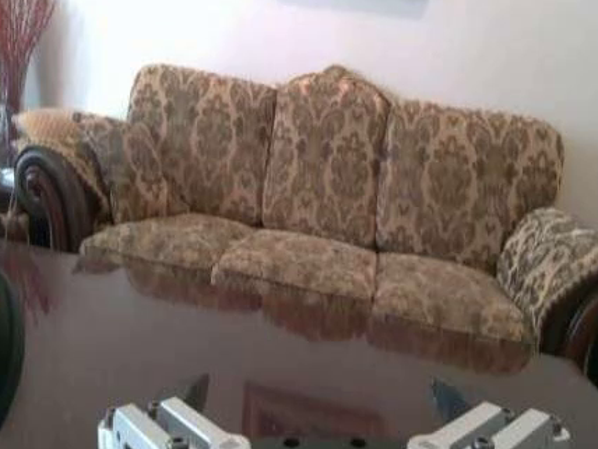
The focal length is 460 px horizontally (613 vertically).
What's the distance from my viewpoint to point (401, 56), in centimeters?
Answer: 236.0 cm.
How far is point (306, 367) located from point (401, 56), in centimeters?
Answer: 175.4 cm.
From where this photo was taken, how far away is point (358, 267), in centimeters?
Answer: 177.3 cm.
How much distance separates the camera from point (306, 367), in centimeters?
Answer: 92.1 cm.
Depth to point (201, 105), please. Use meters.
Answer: 2.259 m.
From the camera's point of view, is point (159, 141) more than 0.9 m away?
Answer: Yes.
